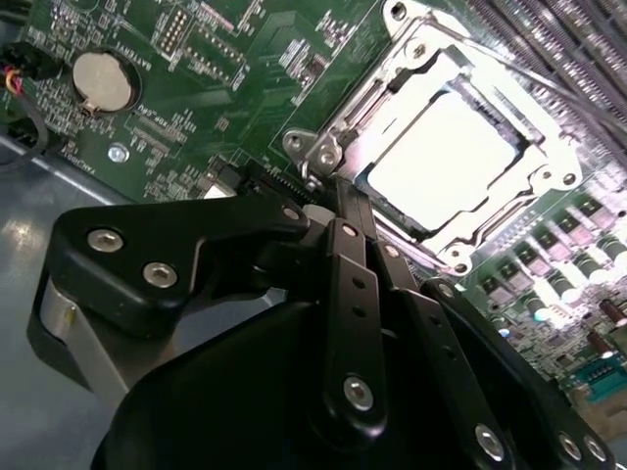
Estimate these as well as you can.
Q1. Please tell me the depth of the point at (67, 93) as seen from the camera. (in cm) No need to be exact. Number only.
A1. 14

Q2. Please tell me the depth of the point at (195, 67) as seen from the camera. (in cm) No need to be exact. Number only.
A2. 14

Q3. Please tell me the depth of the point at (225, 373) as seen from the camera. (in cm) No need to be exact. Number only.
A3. 7

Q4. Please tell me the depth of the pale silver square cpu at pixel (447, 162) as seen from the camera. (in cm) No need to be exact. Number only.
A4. 14

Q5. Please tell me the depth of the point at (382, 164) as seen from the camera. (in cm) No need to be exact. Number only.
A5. 15

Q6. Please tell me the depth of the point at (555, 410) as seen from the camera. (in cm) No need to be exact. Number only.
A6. 9

